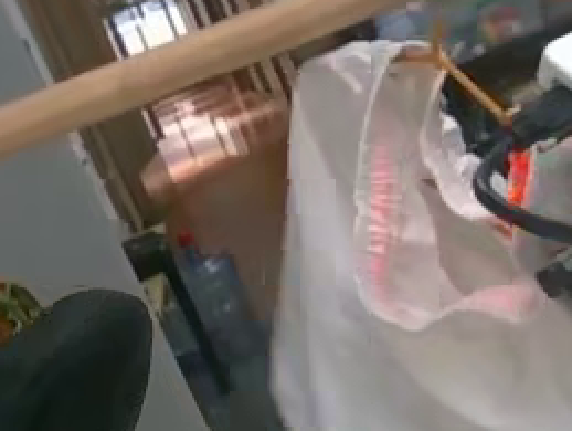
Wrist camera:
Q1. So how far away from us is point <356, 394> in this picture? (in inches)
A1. The range from the camera to point <356, 394> is 18.1 inches.

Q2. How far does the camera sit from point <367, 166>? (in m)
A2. Along the camera's viewing axis, point <367, 166> is 0.392 meters out.

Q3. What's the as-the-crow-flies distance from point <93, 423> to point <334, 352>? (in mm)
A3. The segment joining point <93, 423> and point <334, 352> has a length of 379 millimeters.

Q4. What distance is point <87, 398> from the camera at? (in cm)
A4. From where the picture was taken, point <87, 398> is about 8.3 centimeters away.

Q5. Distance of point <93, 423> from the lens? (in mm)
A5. Along the camera's viewing axis, point <93, 423> is 85 millimeters out.

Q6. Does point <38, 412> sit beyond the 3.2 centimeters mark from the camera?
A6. yep

